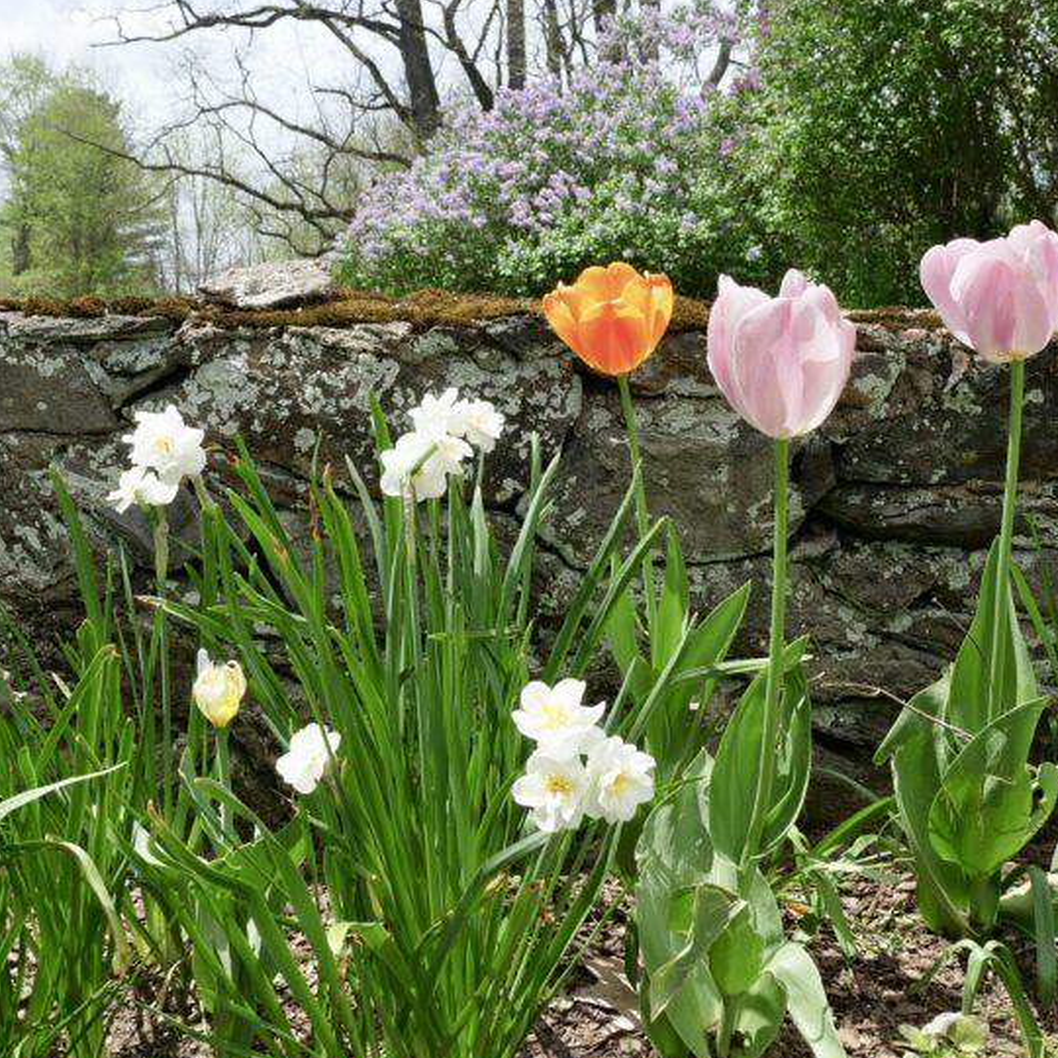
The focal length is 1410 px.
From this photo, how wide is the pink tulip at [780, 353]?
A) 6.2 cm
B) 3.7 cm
A
